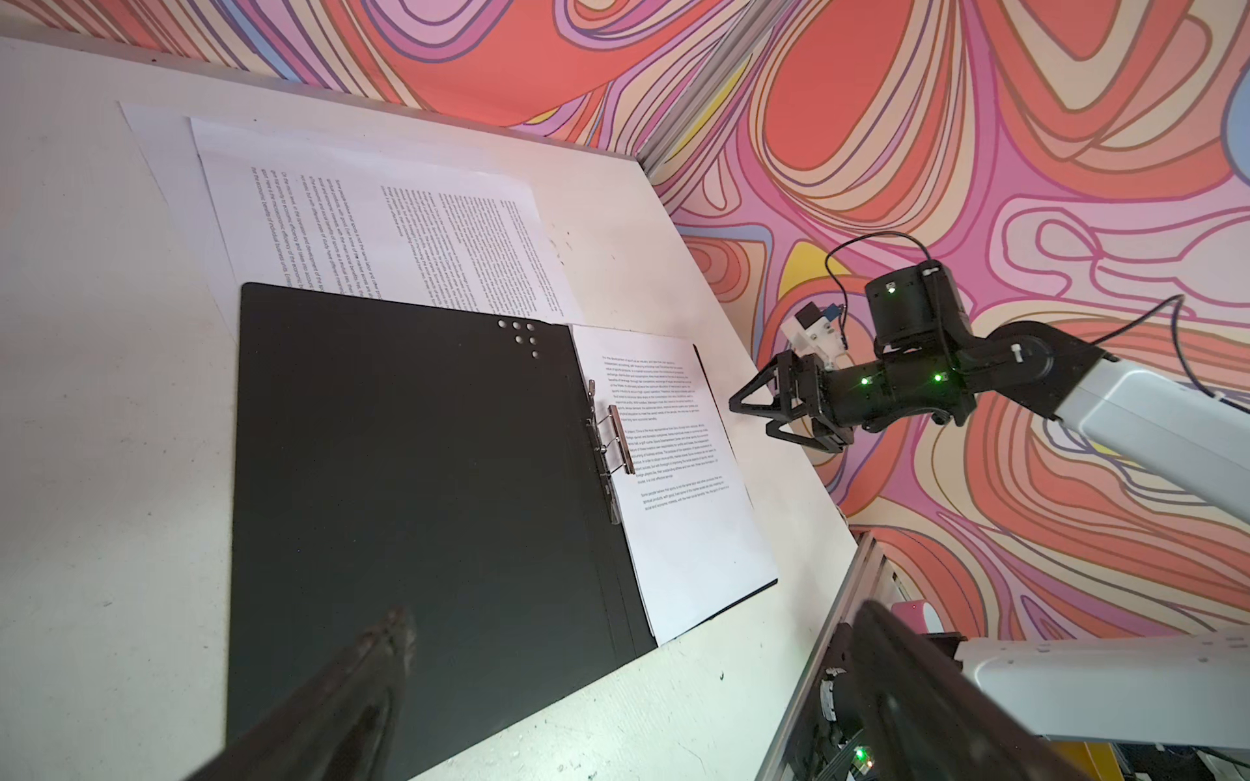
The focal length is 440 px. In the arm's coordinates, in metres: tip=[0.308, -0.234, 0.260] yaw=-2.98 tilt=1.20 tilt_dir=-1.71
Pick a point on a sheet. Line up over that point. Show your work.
Sheet: pixel (700, 554)
Going straight down, the gripper lands at: (361, 696)
Gap right in the picture ≈ 0.287 m
Gap up in the picture ≈ 0.123 m
Picture right, in the arm's axes = (cos(yaw), sin(yaw)) = (cos(-2.98), sin(-2.98)) = (-0.987, -0.161)
Picture up, in the arm's axes = (-sin(yaw), cos(yaw)) = (0.161, -0.987)
Move = gap right * picture right + gap up * picture up = 0.287 * (-0.987, -0.161) + 0.123 * (0.161, -0.987) = (-0.263, -0.168) m
Goal = tip + move = (0.308, -0.234) + (-0.263, -0.168) = (0.045, -0.402) m
Length of the move = sqrt((-0.263)^2 + (-0.168)^2) = 0.312 m
Lined up to begin with (within 0.02 m)? 0.312 >= 0.02, so no
